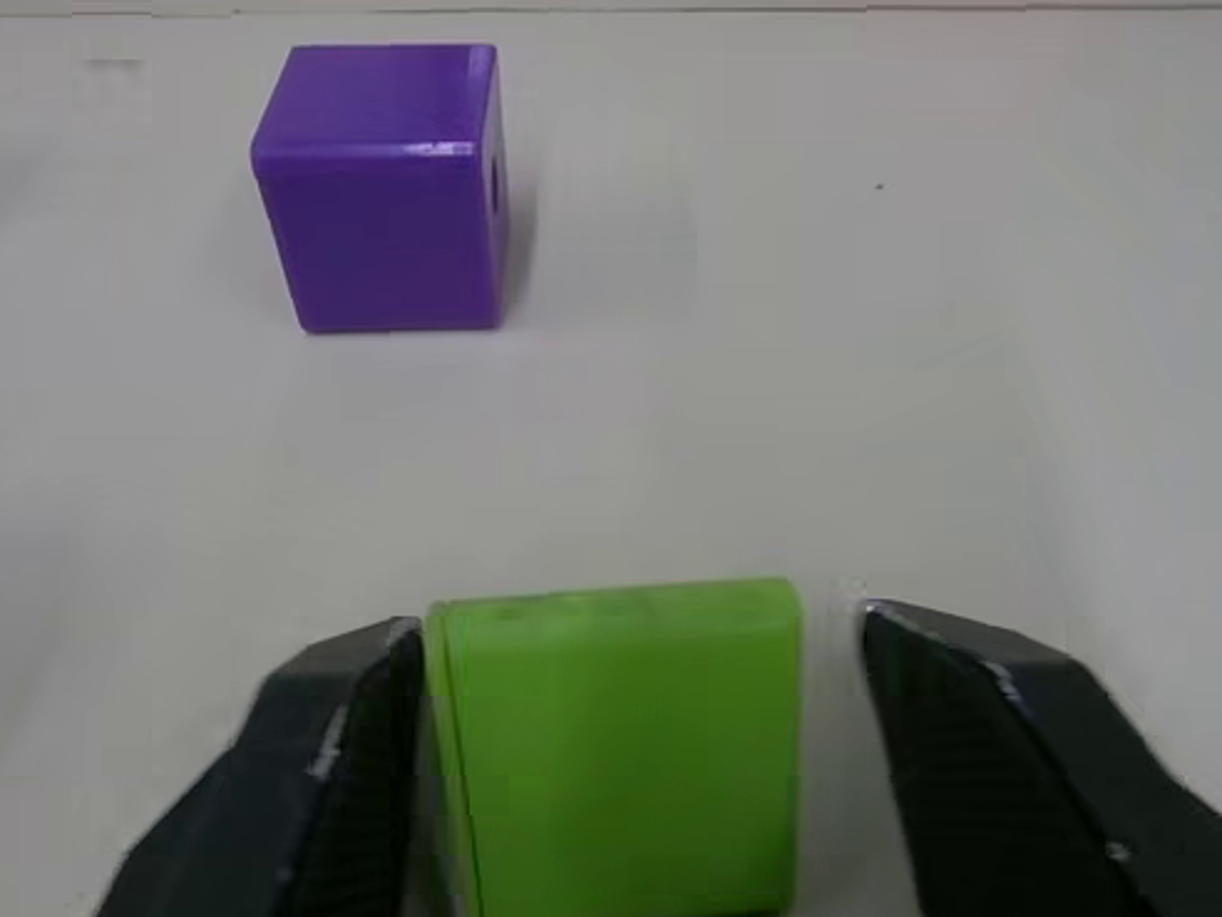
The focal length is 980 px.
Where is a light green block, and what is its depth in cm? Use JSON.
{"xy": [617, 756], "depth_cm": 8.5}
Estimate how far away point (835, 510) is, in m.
0.113
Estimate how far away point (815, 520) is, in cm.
11.2
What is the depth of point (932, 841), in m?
0.088
